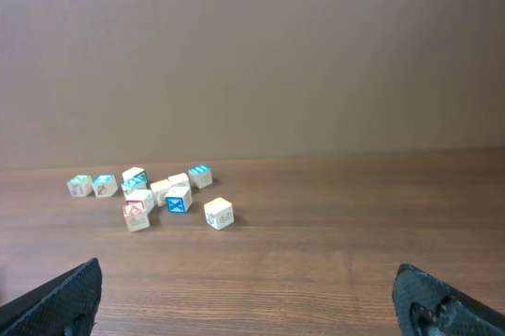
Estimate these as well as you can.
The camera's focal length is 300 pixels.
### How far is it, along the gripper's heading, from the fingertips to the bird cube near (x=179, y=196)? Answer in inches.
13.0 in

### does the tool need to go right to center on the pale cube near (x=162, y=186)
no

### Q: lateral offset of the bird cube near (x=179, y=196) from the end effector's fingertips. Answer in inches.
left by 4.2 in

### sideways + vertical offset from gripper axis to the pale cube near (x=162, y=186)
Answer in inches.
left by 5.6 in, then down by 6.5 in

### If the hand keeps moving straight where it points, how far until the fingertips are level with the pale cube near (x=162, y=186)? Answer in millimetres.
368 mm

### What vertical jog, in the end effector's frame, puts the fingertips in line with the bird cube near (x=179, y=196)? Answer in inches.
down by 6.4 in

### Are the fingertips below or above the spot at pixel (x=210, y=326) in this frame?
above

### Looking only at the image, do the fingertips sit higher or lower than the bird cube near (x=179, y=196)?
lower

